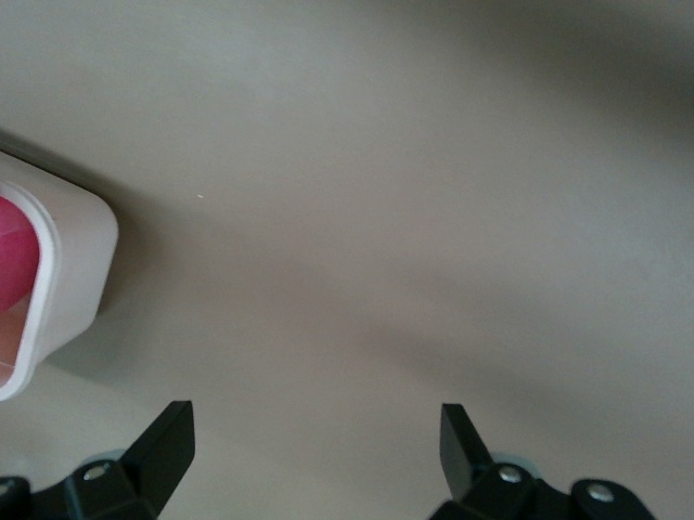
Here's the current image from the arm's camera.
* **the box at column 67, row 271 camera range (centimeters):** 41.1
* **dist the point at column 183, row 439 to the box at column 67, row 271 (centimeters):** 35.0
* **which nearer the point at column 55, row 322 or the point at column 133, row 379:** point at column 55, row 322
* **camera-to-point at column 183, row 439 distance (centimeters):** 14.5
